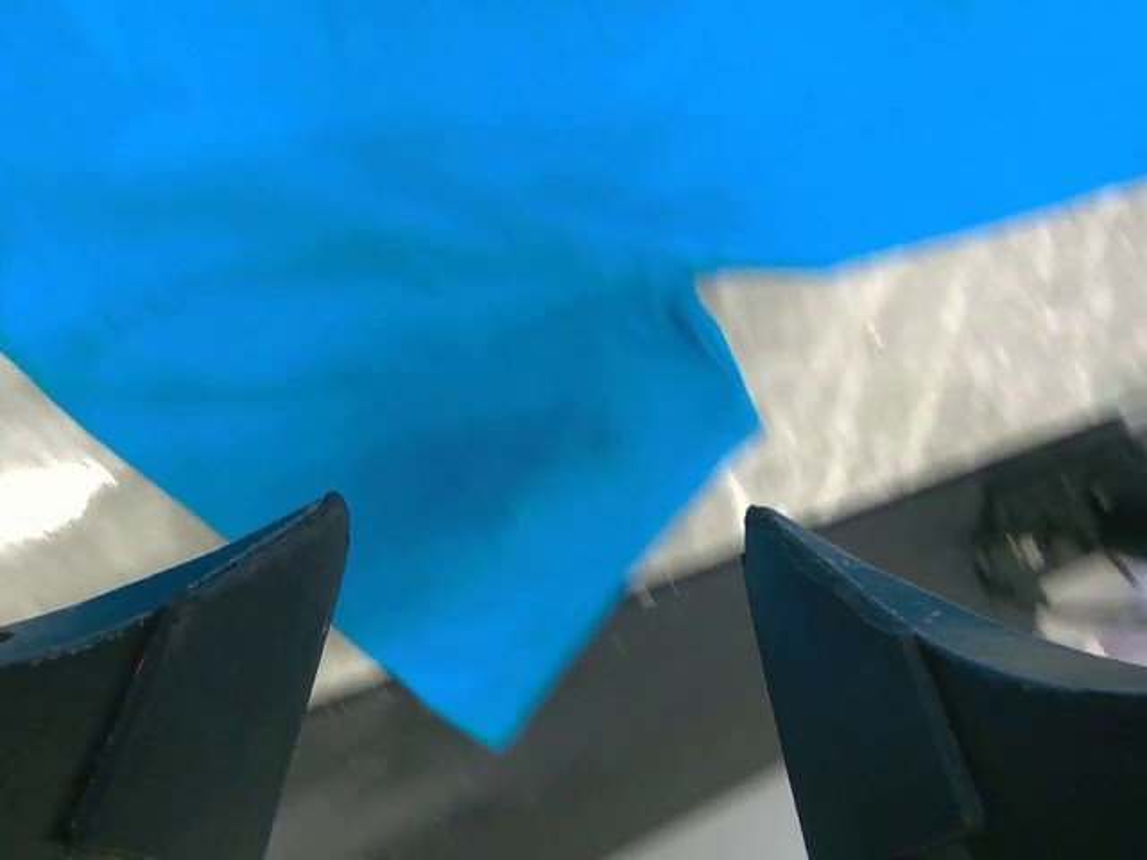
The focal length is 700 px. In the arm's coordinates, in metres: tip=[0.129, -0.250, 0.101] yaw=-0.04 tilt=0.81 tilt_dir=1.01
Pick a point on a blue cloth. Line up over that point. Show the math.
Blue cloth: at (371, 249)
Going straight down, the gripper lands at: (425, 438)
Gap right in the image ≈ -0.015 m
Gap up in the image ≈ 0.059 m
Image right, in the arm's axes = (cos(yaw), sin(yaw)) = (cos(-0.04), sin(-0.04)) = (0.999, -0.040)
Image up, in the arm's axes = (-sin(yaw), cos(yaw)) = (0.040, 0.999)
Move = gap right · image right + gap up · image up = -0.015 · (0.999, -0.040) + 0.059 · (0.040, 0.999) = (-0.013, 0.060) m
Target = tip + move = (0.129, -0.250) + (-0.013, 0.060) = (0.116, -0.190) m
Distance to move = √((-0.013)² + 0.060²) = 0.061 m
Already lined up (within 0.02 m)? 0.061 ≥ 0.02, so no
